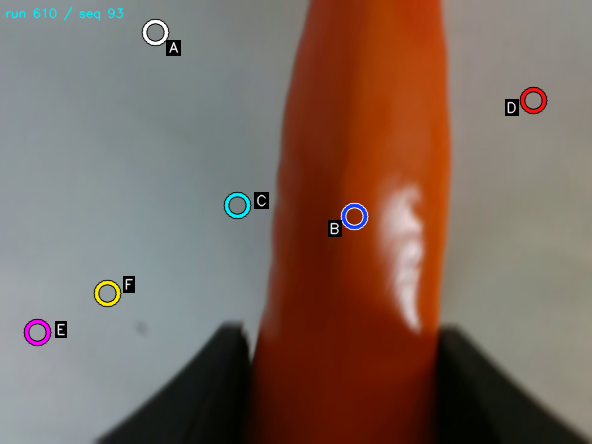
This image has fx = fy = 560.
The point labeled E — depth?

I'd estimate 6.1in.

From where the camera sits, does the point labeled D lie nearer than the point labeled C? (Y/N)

Y

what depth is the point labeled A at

The camera is 4.6in from the point labeled A.

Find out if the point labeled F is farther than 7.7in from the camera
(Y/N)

N

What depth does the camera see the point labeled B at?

Depth: 3.4in.

